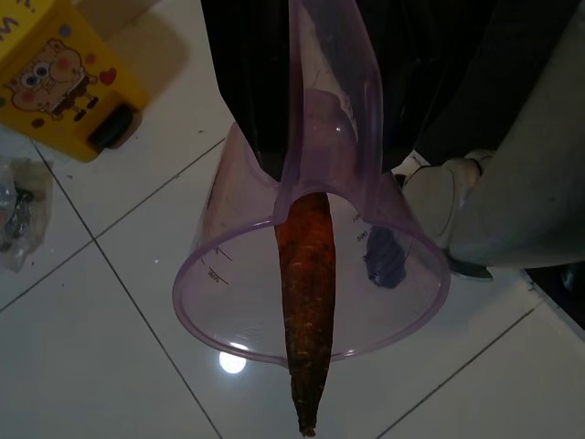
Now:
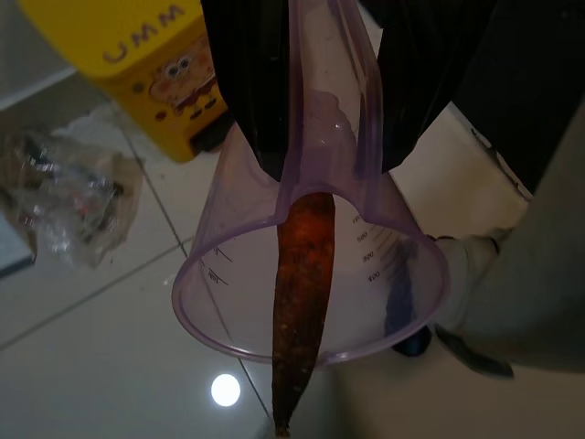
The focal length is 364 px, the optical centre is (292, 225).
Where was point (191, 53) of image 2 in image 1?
[46, 60]
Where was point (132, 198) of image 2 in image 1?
[45, 201]
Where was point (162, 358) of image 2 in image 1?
[88, 344]
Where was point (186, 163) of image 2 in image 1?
[92, 161]
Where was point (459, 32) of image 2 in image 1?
on the gripper
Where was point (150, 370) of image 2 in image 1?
[78, 356]
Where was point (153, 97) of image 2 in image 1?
[19, 107]
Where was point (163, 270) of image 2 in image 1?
[80, 264]
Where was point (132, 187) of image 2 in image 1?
[44, 191]
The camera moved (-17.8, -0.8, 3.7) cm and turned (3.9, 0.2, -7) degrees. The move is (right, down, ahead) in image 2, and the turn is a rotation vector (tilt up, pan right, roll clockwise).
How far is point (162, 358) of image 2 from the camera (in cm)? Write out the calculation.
Same point in image 1: (88, 344)
Lens distortion: small
Without the rotation = (88, 344) rotated by (-3.9, -0.2, 7) degrees = (67, 346)
Shift in x = 67 - 162 = -95 px
Pixels from centre = 67 - 292 = -225 px
Depth = (focal length · move right - pixels from centre · move ahead) / shift = (364 · (-17.8) - (-225) · 3.7) / (-95) = (-6479.2 - (-832.5)) / (-95) = -5646.7 / (-95) = 59.4 cm
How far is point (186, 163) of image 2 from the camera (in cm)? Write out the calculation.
Same point in image 1: (92, 161)
Lens distortion: small
Without the rotation = (92, 161) rotated by (-3.9, -0.2, 7) degrees = (100, 162)
Shift in x = 100 - 186 = -86 px
Pixels from centre = 100 - 292 = -192 px
Depth = (focal length · move right - pixels from centre · move ahead) / shift = (364 · (-17.8) - (-192) · 3.7) / (-86) = (-6479.2 - (-710.4)) / (-86) = -5768.8 / (-86) = 67.1 cm
